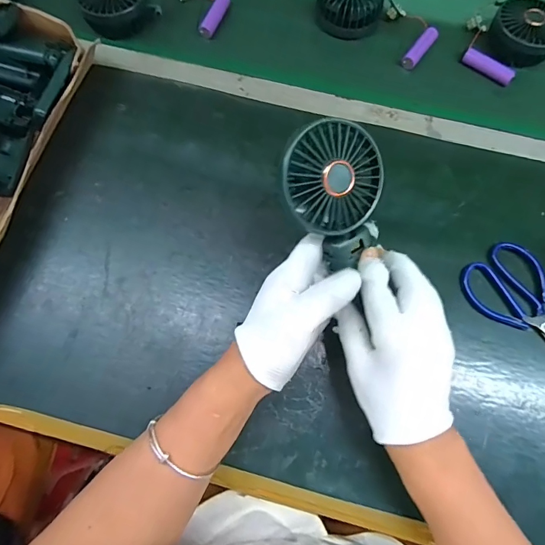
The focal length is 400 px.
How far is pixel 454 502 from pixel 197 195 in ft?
1.199

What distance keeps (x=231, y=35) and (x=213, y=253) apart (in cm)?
33.9

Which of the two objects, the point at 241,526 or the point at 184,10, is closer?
the point at 241,526

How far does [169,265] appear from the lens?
1.381ft

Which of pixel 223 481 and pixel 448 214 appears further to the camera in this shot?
pixel 448 214

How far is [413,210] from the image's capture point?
0.425 meters

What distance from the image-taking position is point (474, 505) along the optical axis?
0.296m

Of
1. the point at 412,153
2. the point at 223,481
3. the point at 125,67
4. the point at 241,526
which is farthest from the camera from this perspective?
the point at 125,67

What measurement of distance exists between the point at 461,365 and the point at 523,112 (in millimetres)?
383

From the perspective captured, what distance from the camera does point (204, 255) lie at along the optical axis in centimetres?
42.3

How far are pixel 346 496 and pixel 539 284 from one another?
11.03 inches

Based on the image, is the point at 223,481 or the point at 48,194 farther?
the point at 48,194

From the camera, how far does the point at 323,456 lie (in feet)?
1.224

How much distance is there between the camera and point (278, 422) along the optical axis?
1.243 ft

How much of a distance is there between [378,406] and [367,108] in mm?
349

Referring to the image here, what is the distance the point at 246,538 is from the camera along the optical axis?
0.404 meters

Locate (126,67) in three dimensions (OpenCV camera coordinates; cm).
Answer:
(-18.5, -26.1, 49.9)

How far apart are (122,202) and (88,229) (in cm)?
4.5

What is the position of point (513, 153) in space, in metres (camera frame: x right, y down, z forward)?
(0.287, -0.142, 0.454)

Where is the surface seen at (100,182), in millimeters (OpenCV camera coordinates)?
(-194, -103, 452)

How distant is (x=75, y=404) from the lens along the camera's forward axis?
392 millimetres

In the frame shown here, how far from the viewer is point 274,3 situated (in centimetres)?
53.7

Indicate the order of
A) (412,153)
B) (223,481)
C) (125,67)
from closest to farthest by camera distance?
(223,481) → (412,153) → (125,67)
